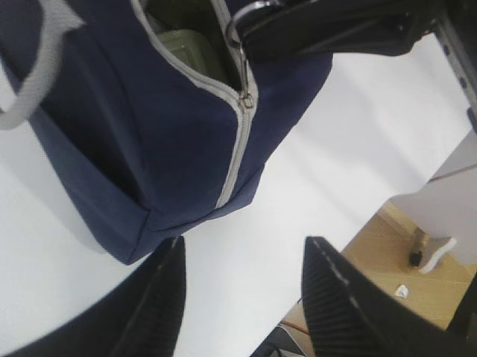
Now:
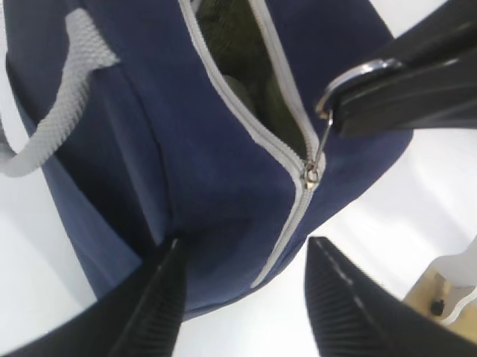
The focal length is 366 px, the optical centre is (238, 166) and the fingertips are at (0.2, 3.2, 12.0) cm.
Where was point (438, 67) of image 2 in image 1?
[306, 4]
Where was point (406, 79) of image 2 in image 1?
[285, 15]
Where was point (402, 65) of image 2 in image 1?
[280, 4]
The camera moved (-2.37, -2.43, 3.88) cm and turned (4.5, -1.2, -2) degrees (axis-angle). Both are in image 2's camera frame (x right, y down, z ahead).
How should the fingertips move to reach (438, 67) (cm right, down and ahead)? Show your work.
In image 1: (306, 4)
Lens distortion: small
Corrected for the turn = (306, 4) rotated by (-4.5, 1.2, 2) degrees = (317, 39)
Disparity in x = 317 - 438 = -121 px
Pixels from centre = 317 - 238 = 79 px
Depth = (focal length * move right - pixels from centre * move ahead) / disparity = (366 * (-2.37) - 79 * 3.88) / (-121) = (-867.42 - 306.52) / (-121) = -1173.94 / (-121) = 9.7 cm
Right of the camera = (x - centre x) * depth / focal length = (438 - 238) * 9.7 / 366 = 5.3 cm
Down from the camera = (y - centre y) * depth / focal length = (67 - 166) * 9.7 / 366 = -2.6 cm
Offset = (right, down, depth) - fingertips = (5.3, -2.6, 9.7) - (0.2, 3.2, 12.0) = (5.1, -5.8, -2.3) cm
If I closed now, would that point be between the fingertips? no
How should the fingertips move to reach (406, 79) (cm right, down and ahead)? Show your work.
In image 1: (285, 15)
Lens distortion: small
Corrected for the turn = (285, 15) rotated by (-4.5, 1.2, 2) degrees = (296, 49)
Disparity in x = 296 - 406 = -110 px
Pixels from centre = 296 - 238 = 58 px
Depth = (focal length * move right - pixels from centre * move ahead) / disparity = (366 * (-2.37) - 58 * 3.88) / (-110) = (-867.42 - 225.04) / (-110) = -1092.46 / (-110) = 9.9 cm
Right of the camera = (x - centre x) * depth / focal length = (406 - 238) * 9.9 / 366 = 4.5 cm
Down from the camera = (y - centre y) * depth / focal length = (79 - 166) * 9.9 / 366 = -2.4 cm
Offset = (right, down, depth) - fingertips = (4.5, -2.4, 9.9) - (0.2, 3.2, 12.0) = (4.3, -5.6, -2.1) cm
If I closed now, would that point be between the fingertips? no
